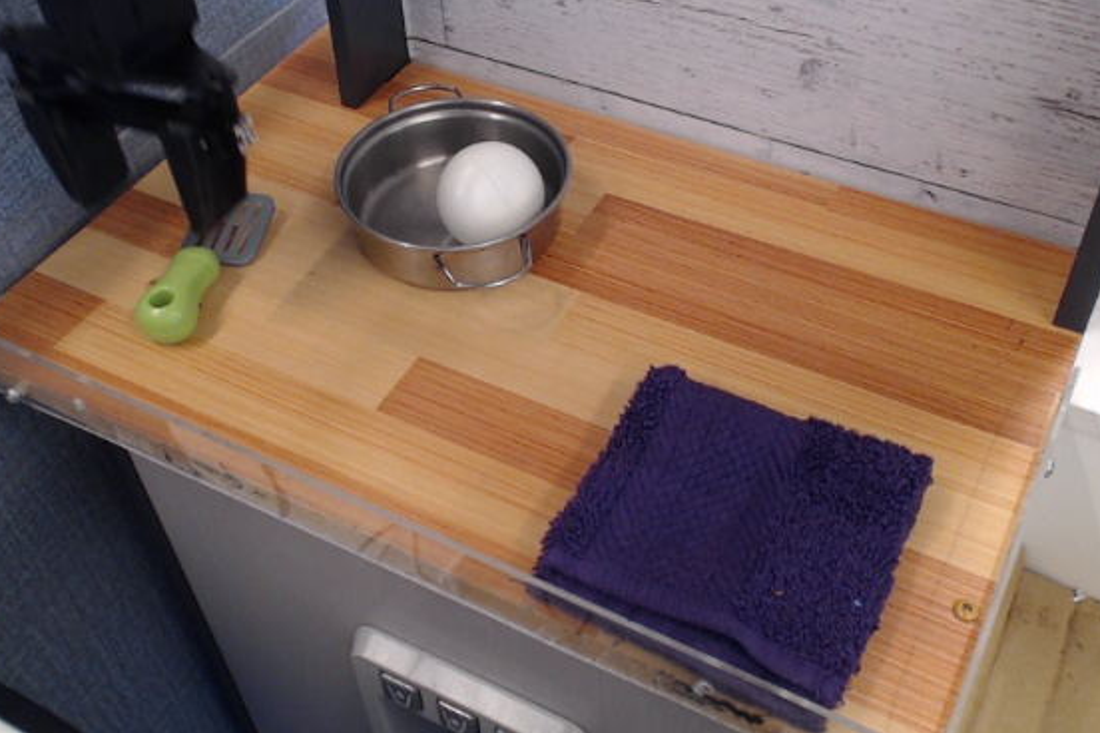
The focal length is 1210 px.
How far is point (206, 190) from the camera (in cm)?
43.1
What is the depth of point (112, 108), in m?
0.434
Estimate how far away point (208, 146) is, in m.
0.422
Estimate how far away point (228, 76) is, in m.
0.407
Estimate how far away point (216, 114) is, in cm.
42.2
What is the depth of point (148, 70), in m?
0.413
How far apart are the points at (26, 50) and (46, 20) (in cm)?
2.5
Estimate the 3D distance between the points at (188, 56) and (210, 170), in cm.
3.9
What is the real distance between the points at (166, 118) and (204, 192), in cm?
2.8
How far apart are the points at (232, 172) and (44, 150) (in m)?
0.070
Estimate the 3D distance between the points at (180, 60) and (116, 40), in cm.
2.1
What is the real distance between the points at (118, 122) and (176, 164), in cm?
3.3
